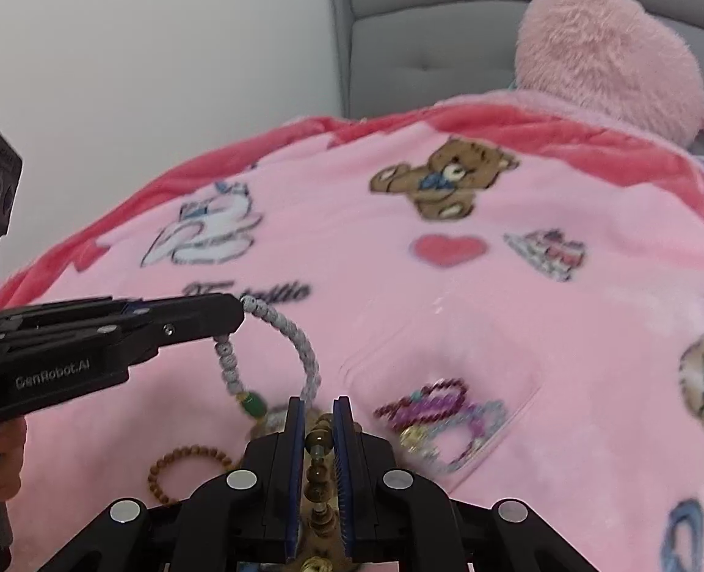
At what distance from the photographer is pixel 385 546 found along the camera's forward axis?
6.2 centimetres

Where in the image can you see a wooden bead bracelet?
(184, 469)

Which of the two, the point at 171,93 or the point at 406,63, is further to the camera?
the point at 406,63

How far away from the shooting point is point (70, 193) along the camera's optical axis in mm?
677

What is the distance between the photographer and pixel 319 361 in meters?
0.310

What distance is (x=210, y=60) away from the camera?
814mm

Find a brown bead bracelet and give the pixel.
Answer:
(320, 451)

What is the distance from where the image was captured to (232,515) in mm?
63

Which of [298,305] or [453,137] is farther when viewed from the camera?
[453,137]

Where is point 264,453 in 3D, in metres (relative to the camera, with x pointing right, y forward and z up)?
(-0.022, 0.088, -0.043)

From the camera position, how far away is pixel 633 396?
0.212 metres

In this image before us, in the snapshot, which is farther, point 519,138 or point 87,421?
point 519,138

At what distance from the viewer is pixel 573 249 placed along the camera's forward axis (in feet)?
1.247

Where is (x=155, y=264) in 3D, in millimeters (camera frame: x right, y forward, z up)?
(-270, 471, 34)

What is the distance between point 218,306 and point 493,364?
0.211m

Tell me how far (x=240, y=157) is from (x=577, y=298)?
68.8cm

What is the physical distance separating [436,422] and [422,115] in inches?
22.83

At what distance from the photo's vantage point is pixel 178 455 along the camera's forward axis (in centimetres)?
24.7

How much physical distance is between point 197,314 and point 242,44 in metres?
1.009

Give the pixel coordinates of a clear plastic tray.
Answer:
(447, 372)
